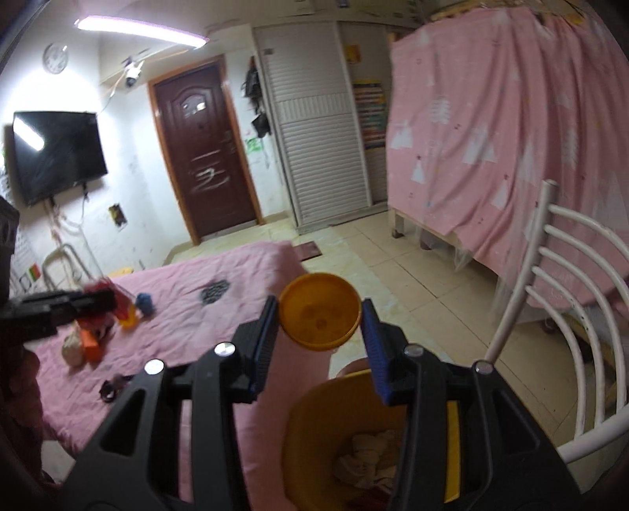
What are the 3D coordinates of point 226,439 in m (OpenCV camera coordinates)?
(-0.022, 0.046, 0.042)

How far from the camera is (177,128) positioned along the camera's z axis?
2087mm

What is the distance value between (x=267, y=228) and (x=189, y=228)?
0.94 m

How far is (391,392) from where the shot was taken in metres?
0.06

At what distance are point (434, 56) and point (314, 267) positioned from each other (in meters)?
1.64

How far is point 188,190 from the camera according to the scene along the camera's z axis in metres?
2.39

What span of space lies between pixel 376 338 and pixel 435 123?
1.44m

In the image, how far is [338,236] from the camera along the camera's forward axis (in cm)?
211.0

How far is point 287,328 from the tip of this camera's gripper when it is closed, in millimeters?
22

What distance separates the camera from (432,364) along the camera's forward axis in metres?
0.07

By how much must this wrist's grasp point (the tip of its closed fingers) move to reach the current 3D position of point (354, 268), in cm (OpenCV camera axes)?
(24.1, 10.2, 151.4)

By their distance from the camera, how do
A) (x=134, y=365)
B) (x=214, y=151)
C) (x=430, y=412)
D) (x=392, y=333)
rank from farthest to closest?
(x=214, y=151) > (x=134, y=365) > (x=392, y=333) > (x=430, y=412)

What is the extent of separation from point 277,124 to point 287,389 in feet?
6.51

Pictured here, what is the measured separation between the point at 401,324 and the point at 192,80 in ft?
9.67

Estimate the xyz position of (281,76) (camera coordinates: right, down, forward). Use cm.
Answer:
(-31.2, -143.0, 164.2)

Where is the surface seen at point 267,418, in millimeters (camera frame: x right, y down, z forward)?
(-44, 148, 169)

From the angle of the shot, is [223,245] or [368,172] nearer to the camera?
[368,172]

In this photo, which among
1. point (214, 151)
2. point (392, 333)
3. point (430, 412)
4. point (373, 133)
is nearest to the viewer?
point (430, 412)

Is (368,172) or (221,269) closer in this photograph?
(221,269)

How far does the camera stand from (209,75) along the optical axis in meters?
1.94

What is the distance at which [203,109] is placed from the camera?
2.10 m

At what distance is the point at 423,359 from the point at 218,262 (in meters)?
0.38

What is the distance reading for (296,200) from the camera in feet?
7.03

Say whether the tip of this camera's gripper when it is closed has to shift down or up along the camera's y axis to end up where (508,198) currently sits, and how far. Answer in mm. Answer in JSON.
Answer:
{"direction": "up", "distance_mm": 257}

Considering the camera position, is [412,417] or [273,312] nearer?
[412,417]

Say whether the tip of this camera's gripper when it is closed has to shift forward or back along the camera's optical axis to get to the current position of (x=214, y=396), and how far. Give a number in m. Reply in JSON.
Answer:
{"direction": "back", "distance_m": 0.075}

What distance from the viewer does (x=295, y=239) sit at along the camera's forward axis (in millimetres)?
2231
